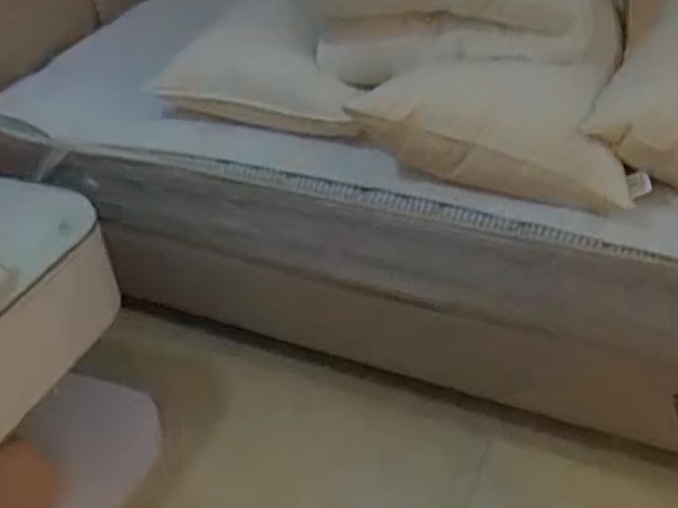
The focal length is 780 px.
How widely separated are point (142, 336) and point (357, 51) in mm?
853

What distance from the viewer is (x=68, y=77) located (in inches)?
63.98

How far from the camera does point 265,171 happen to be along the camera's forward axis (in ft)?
4.731

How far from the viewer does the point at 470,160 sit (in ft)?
4.131

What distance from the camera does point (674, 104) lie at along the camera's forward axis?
4.005 feet

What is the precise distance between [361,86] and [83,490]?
937 mm

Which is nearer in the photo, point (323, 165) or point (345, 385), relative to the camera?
point (323, 165)

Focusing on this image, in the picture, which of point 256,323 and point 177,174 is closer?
point 177,174

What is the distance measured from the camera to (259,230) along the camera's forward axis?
152.7 centimetres

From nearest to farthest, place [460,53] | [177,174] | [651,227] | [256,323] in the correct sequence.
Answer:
[651,227]
[460,53]
[177,174]
[256,323]

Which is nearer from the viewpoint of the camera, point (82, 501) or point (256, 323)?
point (82, 501)

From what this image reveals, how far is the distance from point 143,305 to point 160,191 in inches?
14.01

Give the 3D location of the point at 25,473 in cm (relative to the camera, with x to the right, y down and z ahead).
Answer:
(-57.4, 40.1, 149.2)

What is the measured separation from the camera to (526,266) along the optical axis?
1.234m

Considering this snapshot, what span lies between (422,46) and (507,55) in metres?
0.153

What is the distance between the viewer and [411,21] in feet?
4.402

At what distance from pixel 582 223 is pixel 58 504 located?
1083 mm

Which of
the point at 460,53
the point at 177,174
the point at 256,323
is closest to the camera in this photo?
the point at 460,53

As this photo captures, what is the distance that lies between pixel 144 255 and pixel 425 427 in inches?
27.88

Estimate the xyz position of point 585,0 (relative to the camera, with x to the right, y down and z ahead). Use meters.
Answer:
(0.441, -0.453, 1.353)

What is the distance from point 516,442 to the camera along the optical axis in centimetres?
154.8

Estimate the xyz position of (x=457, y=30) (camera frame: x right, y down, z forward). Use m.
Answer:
(0.205, -0.388, 1.330)

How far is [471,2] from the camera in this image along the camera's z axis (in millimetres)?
1301
